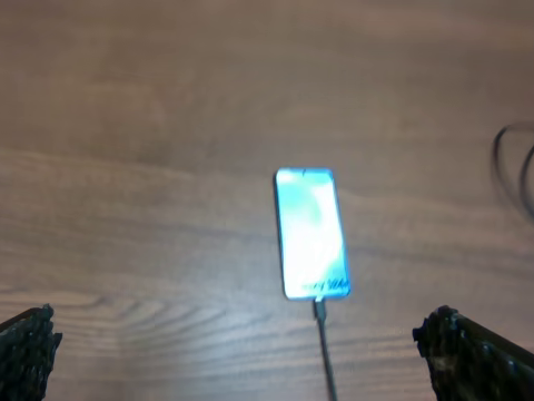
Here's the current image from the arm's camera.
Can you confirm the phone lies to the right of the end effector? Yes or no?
yes

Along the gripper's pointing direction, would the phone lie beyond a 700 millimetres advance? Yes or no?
no

